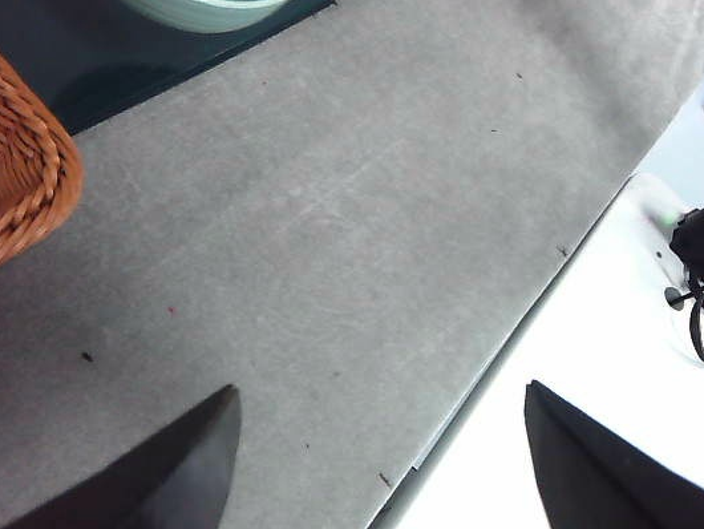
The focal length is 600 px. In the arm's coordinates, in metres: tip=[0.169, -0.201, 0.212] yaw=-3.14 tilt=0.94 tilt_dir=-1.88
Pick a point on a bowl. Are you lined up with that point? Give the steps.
Bowl: pixel (215, 16)
Spot straight below the gripper: (225, 514)
Gap right in the picture ≈ -0.047 m
Gap up in the picture ≈ 0.207 m
Picture right, in the arm's axes = (cos(yaw), sin(yaw)) = (cos(-3.14), sin(-3.14)) = (-1.000, -0.002)
Picture up, in the arm's axes = (-sin(yaw), cos(yaw)) = (0.002, -1.000)
Move = gap right × picture right + gap up × picture up = -0.047 × (-1.000, -0.002) + 0.207 × (0.002, -1.000) = (0.047, -0.207) m
New position = tip + move = (0.169, -0.201) + (0.047, -0.207) = (0.216, -0.408) m
Distance to move = √(0.047² + (-0.207)²) = 0.212 m
Lined up (within 0.02 m)? 0.212 ≥ 0.02, so no
